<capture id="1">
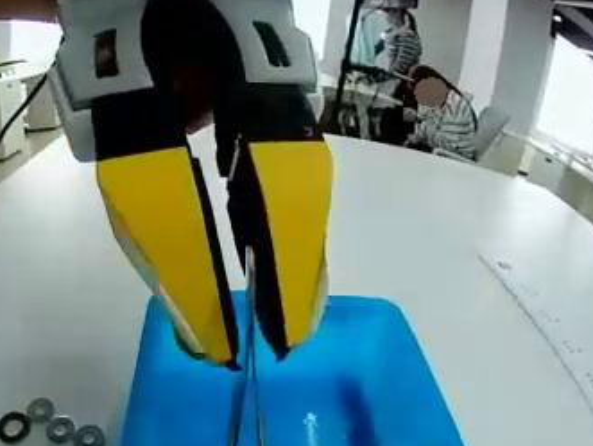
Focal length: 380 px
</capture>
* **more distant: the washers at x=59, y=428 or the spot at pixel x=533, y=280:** The spot at pixel x=533, y=280
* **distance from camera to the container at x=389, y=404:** 16 cm
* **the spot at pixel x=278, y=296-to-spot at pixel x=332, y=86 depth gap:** 209 cm
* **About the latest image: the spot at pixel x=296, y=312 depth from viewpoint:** 8 cm
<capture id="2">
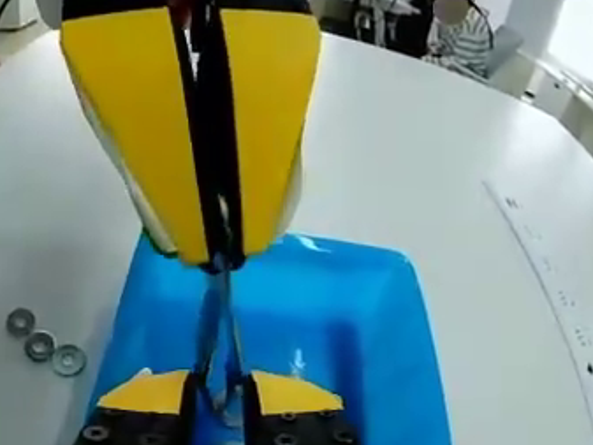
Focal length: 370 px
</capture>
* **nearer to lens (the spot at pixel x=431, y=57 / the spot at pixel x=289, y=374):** The spot at pixel x=289, y=374
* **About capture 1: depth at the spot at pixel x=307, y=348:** 19 cm
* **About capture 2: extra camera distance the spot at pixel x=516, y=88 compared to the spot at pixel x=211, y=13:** 318 cm
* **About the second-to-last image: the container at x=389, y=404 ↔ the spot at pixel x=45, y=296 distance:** 23 cm
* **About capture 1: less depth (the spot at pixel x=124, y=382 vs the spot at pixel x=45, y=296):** The spot at pixel x=124, y=382
